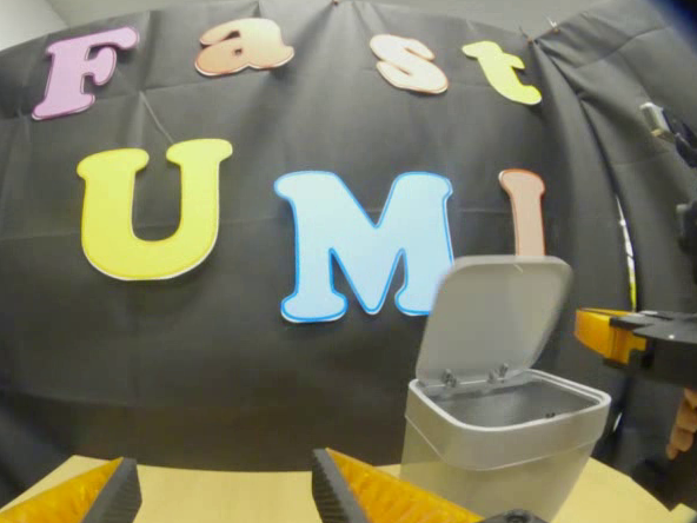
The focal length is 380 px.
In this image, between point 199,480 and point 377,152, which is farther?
point 377,152

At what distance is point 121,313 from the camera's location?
65.4 centimetres

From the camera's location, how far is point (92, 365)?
61.8 centimetres

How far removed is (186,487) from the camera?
564 mm

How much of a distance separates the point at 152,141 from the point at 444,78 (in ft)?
2.872

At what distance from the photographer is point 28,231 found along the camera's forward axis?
627 millimetres

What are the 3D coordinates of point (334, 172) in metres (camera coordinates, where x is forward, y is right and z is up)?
(0.842, -0.022, 0.228)

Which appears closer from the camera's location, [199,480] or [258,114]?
[199,480]

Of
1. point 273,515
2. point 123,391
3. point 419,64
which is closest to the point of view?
point 273,515

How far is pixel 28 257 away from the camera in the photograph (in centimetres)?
61.6

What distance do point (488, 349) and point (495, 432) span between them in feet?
0.720

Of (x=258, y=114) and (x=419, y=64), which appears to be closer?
(x=258, y=114)

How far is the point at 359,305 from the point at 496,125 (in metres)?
0.759

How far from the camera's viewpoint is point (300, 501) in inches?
22.40

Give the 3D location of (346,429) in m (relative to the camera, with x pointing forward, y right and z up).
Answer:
(0.730, 0.018, -0.396)

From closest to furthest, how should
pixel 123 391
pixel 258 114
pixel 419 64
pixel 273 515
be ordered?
pixel 273 515 < pixel 123 391 < pixel 258 114 < pixel 419 64

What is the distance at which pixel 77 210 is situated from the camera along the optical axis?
0.670m

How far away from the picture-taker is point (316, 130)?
854mm

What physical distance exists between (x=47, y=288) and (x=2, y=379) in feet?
0.971

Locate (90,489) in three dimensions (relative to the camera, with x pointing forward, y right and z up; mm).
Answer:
(82, -80, -89)

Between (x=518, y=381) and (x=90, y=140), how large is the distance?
1051 millimetres

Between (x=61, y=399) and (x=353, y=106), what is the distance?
1.067 meters

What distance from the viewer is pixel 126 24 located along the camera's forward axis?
80.4 centimetres
